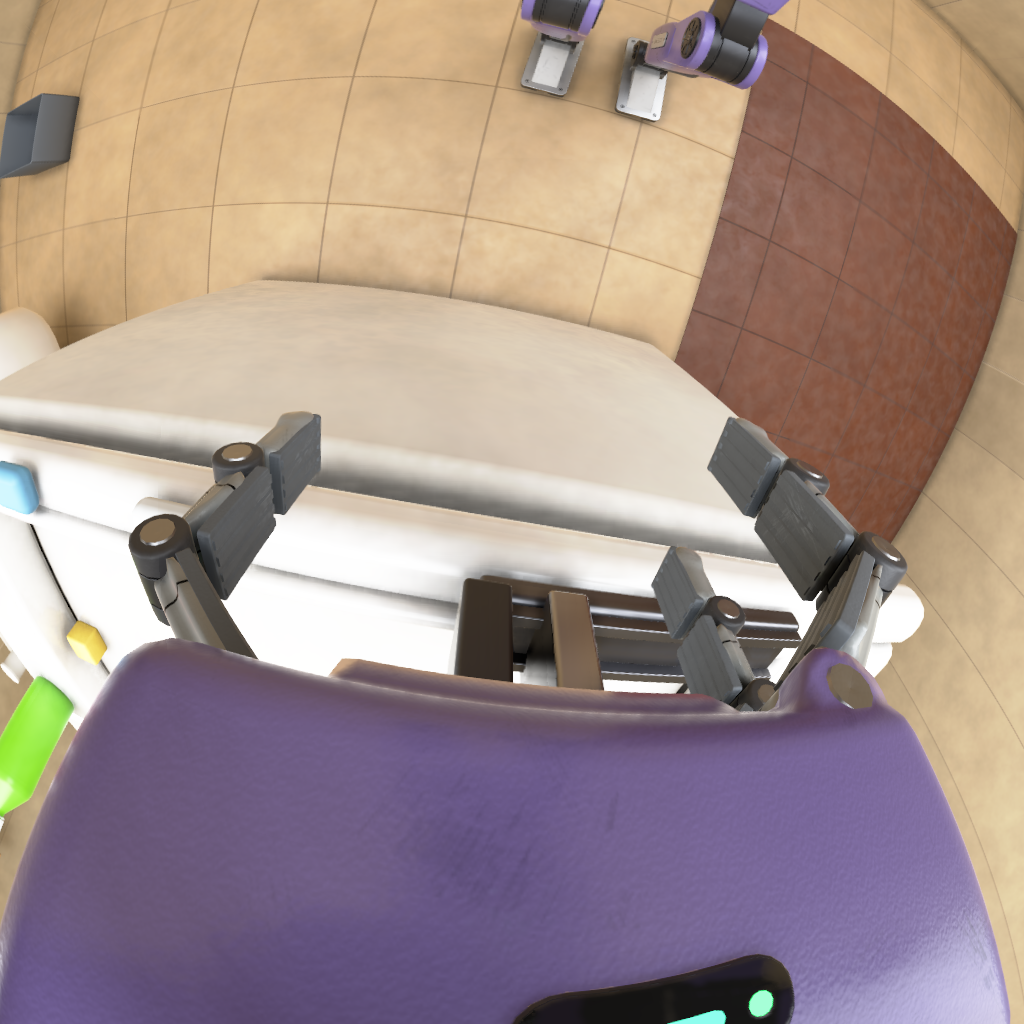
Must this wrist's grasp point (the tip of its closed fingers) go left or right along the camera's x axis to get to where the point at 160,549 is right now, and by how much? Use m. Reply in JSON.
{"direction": "left", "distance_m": 0.069}

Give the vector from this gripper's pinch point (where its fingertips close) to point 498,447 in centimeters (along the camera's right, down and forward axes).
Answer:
(-1.0, -3.4, 17.5)

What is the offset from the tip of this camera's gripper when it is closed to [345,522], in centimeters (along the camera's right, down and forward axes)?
(-8.5, 1.8, 7.2)

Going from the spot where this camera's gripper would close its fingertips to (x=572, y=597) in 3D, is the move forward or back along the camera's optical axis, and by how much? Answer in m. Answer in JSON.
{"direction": "forward", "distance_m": 0.060}

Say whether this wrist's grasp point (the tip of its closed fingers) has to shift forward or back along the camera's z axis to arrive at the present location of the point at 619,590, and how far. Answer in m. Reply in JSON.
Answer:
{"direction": "forward", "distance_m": 0.087}

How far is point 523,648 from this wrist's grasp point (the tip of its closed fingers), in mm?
120

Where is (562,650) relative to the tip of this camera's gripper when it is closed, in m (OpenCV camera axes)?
(0.021, 0.069, 0.031)

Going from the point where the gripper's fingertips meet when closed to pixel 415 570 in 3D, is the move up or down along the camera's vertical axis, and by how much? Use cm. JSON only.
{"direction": "down", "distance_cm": 4.2}

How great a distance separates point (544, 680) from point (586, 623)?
3.1cm

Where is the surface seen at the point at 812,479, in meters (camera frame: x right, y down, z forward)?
(0.080, -0.009, 0.101)

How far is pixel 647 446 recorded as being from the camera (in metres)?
0.390

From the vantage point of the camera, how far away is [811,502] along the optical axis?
0.302 feet

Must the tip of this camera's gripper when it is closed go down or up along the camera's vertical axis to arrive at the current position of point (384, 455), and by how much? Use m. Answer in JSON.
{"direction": "up", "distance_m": 0.024}

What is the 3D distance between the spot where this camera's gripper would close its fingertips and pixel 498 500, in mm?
148

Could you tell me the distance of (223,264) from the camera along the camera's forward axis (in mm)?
835

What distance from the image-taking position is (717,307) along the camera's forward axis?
921 mm

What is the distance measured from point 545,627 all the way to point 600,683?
42mm

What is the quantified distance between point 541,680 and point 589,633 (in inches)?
1.18

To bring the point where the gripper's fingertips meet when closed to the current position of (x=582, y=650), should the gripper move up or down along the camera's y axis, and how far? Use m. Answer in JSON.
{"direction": "down", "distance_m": 0.070}

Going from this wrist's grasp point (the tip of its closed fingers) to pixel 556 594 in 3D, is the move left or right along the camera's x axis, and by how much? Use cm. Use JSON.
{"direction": "right", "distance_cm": 2.1}
